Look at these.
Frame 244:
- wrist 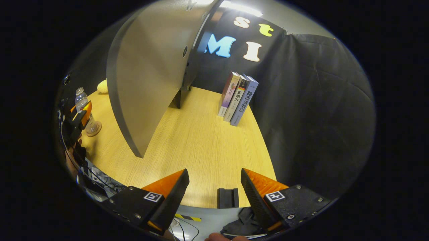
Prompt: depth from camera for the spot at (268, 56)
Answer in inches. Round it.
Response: 30 in

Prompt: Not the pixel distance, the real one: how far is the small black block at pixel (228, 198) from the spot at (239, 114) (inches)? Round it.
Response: 14 in

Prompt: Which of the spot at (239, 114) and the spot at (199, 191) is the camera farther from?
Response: The spot at (239, 114)

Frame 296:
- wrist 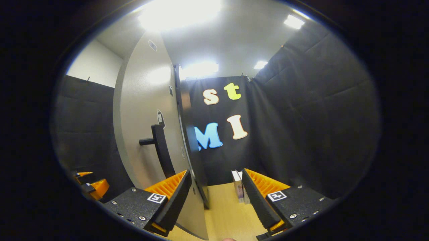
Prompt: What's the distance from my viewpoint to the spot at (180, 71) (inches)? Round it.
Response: 18 in

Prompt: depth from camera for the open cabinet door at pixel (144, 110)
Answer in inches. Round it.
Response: 7 in

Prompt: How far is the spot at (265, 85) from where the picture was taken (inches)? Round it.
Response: 39 in

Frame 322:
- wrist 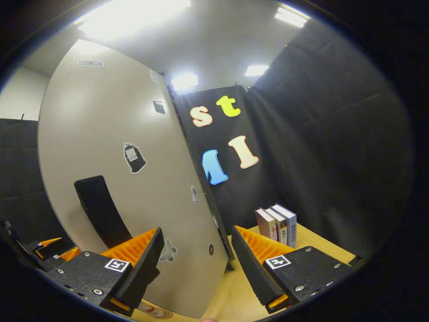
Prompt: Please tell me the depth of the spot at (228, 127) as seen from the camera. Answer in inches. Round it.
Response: 46 in

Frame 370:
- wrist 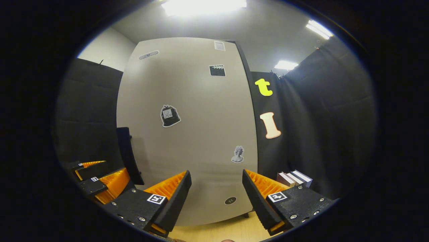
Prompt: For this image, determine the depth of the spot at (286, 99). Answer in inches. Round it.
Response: 38 in

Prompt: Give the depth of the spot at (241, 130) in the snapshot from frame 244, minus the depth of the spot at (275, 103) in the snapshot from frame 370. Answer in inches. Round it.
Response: -21 in

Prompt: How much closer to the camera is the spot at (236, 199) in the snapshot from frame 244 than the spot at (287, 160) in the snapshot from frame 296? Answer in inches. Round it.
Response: 20 in

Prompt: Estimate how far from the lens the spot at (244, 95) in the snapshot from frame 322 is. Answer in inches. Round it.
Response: 51 in

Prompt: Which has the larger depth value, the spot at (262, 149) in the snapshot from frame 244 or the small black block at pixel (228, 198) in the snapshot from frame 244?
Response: The spot at (262, 149) in the snapshot from frame 244

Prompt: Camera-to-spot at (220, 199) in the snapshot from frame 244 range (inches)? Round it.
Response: 8 in

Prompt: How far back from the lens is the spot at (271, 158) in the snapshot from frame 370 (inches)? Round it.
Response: 32 in

